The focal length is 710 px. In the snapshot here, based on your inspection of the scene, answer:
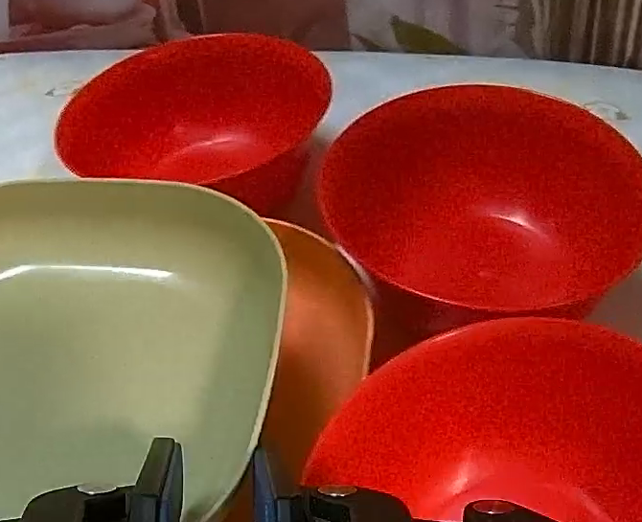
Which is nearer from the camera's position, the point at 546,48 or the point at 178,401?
the point at 178,401

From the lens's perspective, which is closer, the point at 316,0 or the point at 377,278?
the point at 377,278

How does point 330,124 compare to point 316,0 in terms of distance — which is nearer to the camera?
point 330,124

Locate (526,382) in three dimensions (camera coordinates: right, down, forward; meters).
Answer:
(0.058, 0.033, 0.192)

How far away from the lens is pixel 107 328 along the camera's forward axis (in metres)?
0.197

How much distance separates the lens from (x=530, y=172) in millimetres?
273

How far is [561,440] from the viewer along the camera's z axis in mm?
194

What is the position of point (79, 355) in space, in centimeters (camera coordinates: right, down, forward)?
(-6.7, 2.6, 19.0)

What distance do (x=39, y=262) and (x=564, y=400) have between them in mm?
163

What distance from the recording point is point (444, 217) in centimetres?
28.3

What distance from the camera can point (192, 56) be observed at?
1.061 ft

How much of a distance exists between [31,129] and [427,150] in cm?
23.4

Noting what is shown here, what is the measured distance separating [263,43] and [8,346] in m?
0.187

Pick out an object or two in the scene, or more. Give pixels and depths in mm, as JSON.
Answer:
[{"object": "orange plate", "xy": [316, 320], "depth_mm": 237}, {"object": "green plate", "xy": [69, 329], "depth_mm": 197}]

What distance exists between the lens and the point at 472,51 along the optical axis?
0.470 metres

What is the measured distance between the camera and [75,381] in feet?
0.607

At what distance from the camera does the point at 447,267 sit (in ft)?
0.880

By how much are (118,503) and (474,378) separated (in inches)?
4.73
